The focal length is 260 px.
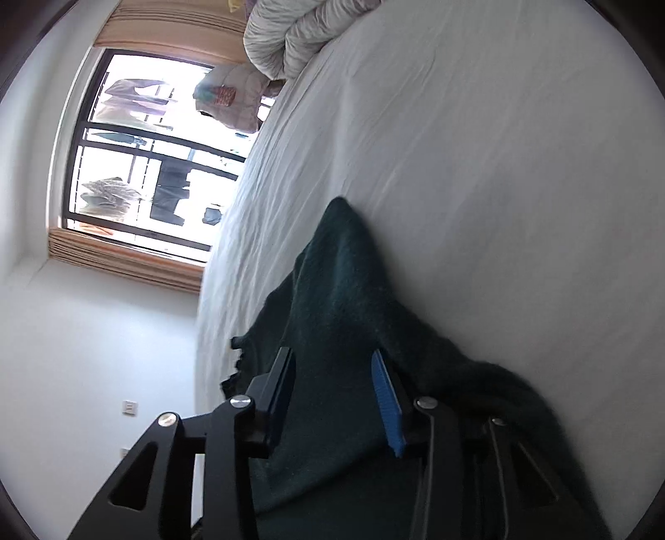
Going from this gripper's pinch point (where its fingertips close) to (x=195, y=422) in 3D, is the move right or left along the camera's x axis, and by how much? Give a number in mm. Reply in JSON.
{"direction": "left", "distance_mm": 47}

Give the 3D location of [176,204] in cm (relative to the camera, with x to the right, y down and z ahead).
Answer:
(-184.3, -94.8, 247.7)

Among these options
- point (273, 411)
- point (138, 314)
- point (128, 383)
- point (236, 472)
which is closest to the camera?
point (236, 472)

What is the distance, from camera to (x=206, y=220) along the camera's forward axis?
9.069 ft

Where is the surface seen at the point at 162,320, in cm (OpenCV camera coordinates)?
(-164.7, 34.3, 203.9)

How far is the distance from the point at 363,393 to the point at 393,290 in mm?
59

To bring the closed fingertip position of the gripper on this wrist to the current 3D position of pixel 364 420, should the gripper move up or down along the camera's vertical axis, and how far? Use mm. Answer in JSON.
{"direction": "down", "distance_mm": 38}

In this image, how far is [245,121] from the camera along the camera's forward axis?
5.950 feet

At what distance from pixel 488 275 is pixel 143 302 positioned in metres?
2.788

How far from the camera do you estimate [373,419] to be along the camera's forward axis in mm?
118

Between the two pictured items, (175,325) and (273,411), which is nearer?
(273,411)

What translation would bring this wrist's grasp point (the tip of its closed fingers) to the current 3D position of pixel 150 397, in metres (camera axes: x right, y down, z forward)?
(-1.304, 0.771, 1.202)

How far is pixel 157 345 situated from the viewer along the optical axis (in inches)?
69.70

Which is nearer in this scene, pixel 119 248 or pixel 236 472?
pixel 236 472

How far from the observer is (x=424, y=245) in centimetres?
11.9

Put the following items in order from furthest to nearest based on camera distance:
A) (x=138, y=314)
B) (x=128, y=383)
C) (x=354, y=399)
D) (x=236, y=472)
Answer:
(x=138, y=314) → (x=128, y=383) → (x=354, y=399) → (x=236, y=472)

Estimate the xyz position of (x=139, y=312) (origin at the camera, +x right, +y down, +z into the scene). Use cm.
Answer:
(-184.7, 26.9, 190.8)

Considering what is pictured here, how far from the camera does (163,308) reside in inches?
85.74

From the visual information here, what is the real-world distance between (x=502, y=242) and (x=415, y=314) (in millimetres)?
52

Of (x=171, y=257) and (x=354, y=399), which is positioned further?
(x=171, y=257)

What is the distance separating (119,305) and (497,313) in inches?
106.91

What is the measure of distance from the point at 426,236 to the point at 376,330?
0.173ft

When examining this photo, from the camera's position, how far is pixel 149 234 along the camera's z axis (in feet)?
7.755

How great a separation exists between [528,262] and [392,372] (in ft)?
0.225

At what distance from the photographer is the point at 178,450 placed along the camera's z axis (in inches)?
2.01

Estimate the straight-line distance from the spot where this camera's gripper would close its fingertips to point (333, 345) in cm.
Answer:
2.0

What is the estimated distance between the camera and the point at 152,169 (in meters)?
2.114
